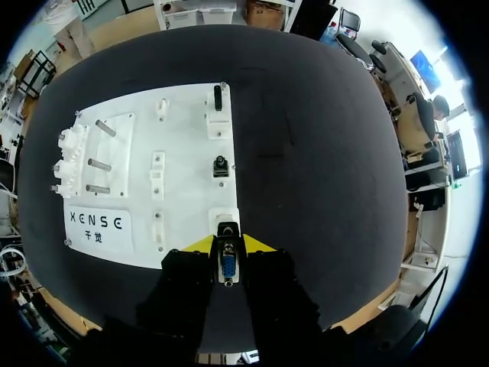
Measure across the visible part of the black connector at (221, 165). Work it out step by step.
True size ≈ 2.3 cm
Endpoints: (221, 155), (221, 177)
Size in the image = 177 − 155 = 22 px
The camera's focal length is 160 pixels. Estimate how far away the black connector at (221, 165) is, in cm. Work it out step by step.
Depth = focal length × true size ÷ size in the image = 160 × 2.3 ÷ 22 = 16.7 cm
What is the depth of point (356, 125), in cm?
23.8
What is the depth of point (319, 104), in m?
0.233
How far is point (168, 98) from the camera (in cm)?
19.8
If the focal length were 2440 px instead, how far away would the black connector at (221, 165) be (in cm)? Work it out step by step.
Depth = focal length × true size ÷ size in the image = 2440 × 2.3 ÷ 22 = 255.1 cm
